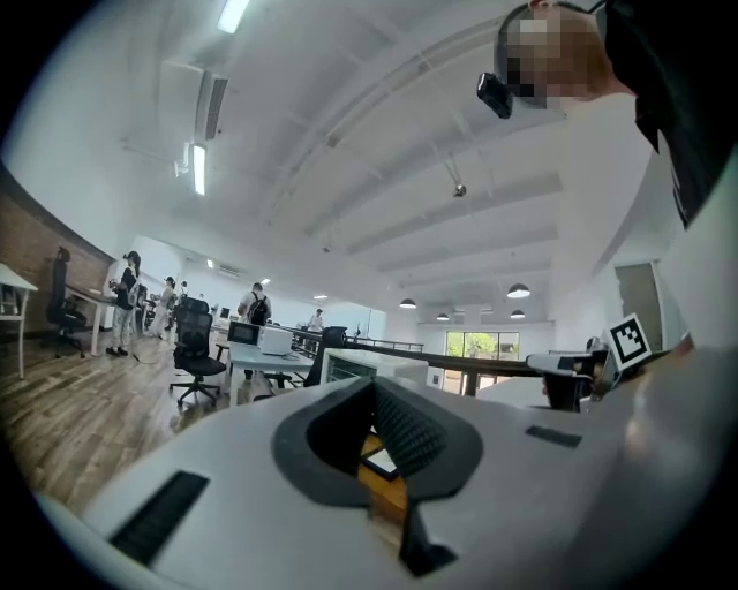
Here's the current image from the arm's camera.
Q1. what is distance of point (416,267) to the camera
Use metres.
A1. 5.138 m

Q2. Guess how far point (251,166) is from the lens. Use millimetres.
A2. 2160 mm

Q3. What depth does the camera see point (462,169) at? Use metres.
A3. 2.108 m

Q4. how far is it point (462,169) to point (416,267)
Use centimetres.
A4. 322.0 cm

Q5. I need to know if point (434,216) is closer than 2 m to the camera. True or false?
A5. False

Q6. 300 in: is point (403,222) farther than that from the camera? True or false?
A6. False

